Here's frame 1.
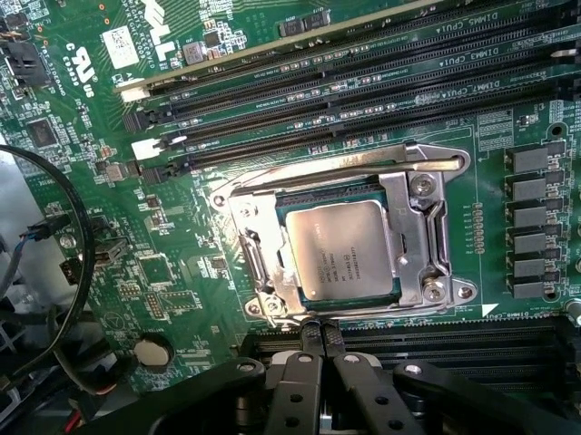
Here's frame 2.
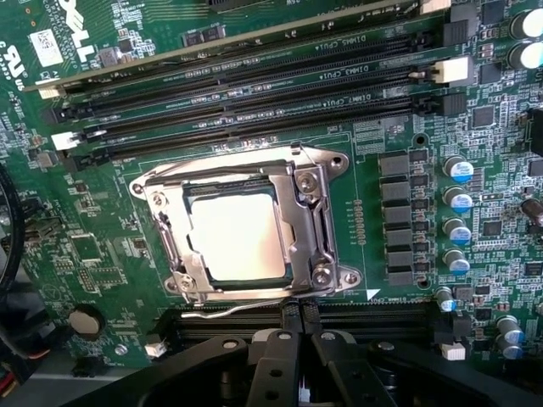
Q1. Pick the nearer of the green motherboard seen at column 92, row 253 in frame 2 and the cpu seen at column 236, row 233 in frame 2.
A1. cpu

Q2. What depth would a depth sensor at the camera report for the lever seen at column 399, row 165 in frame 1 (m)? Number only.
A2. 0.130

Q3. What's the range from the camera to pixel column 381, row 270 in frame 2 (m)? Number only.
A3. 0.154

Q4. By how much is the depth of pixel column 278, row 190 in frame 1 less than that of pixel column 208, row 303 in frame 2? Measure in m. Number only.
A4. 0.039

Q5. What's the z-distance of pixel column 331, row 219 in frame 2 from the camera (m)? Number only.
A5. 0.146

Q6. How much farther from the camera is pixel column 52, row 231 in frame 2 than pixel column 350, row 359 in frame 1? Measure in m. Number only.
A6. 0.066

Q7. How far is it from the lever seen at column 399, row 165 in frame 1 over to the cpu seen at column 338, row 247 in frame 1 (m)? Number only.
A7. 0.040

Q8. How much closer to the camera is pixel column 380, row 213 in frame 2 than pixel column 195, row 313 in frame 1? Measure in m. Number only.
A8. 0.040

